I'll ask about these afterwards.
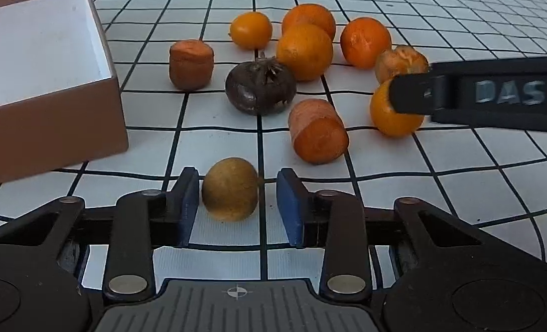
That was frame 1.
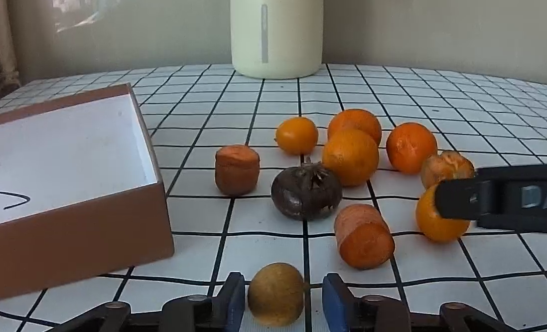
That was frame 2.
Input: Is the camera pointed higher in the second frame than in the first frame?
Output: Yes.
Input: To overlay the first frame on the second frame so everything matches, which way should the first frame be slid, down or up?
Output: Down.
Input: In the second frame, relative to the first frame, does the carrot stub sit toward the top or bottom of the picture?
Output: Bottom.
